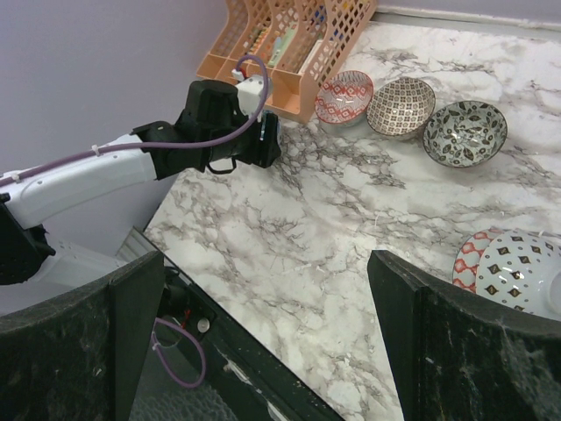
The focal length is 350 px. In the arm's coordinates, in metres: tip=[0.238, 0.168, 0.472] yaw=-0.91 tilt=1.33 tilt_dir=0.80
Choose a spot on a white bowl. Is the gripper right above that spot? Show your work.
White bowl: pixel (519, 271)
Spot straight below the gripper: (420, 329)
Offset right in the picture ≈ 0.127 m
Offset up in the picture ≈ 0.039 m
Picture right, in the arm's axes = (cos(yaw), sin(yaw)) = (cos(-0.91), sin(-0.91)) = (0.614, -0.790)
Picture up, in the arm's axes = (-sin(yaw), cos(yaw)) = (0.790, 0.614)
Move = offset right × picture right + offset up × picture up = 0.127 × (0.614, -0.790) + 0.039 × (0.790, 0.614) = (0.109, -0.076) m
Goal = tip + move = (0.238, 0.168) + (0.109, -0.076) = (0.347, 0.092) m
Length of the move = √(0.109² + (-0.076)²) = 0.133 m
Lined up (within 0.02 m)? 0.133 ≥ 0.02, so no
